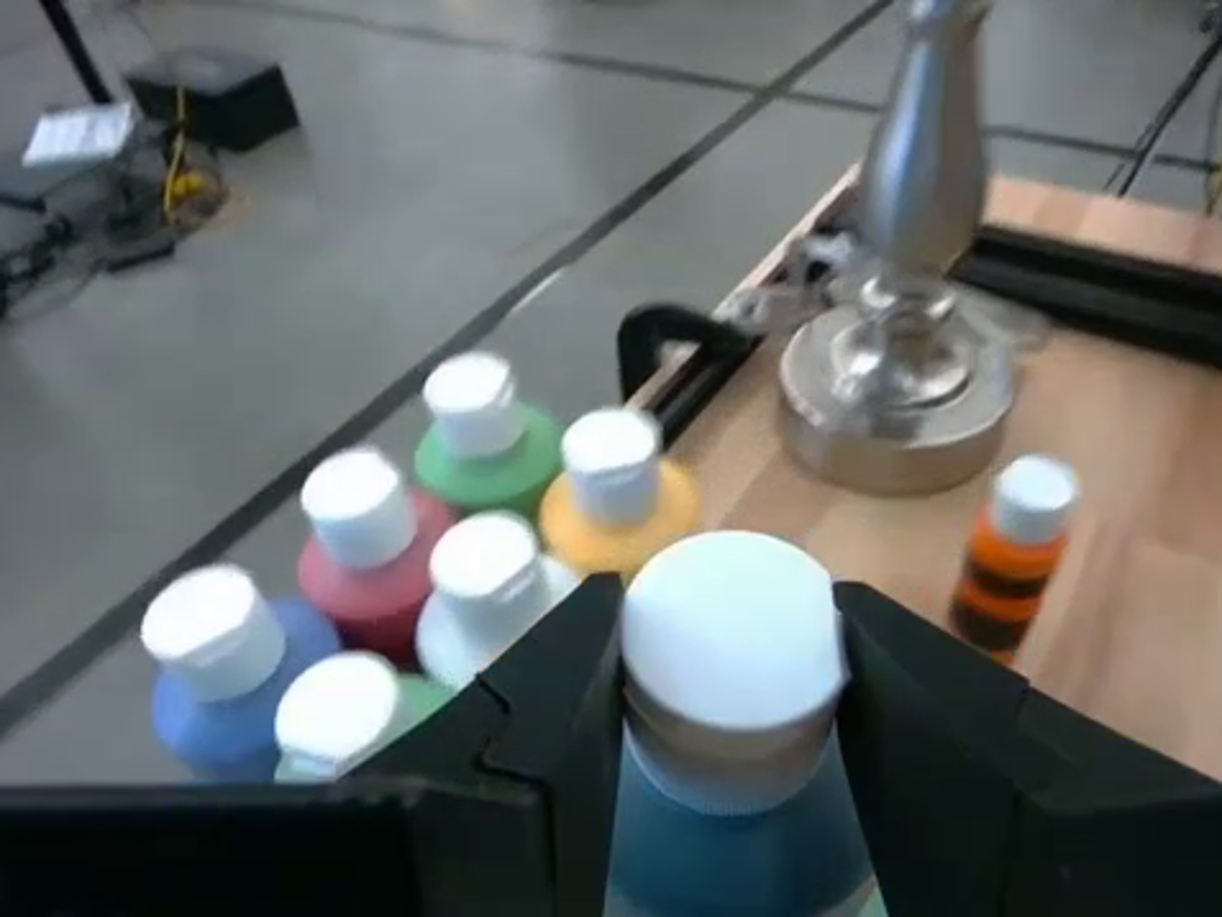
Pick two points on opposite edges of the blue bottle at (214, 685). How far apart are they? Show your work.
True size: about 4.7 cm
Edge pixels: (178, 756), (260, 597)
Apparent size = sqrt((260 - 178)^2 + (756 - 597)^2) = 179 px
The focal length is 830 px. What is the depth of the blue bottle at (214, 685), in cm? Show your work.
Distance from the camera = focal length * true size / apparent size = 830 * 4.7 / 179 = 21.8 cm
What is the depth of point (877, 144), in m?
0.364
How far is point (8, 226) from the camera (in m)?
2.509
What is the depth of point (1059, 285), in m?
0.527
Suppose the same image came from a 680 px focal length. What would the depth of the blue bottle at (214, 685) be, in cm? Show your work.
Distance from the camera = focal length * true size / apparent size = 680 * 4.7 / 179 = 17.9 cm
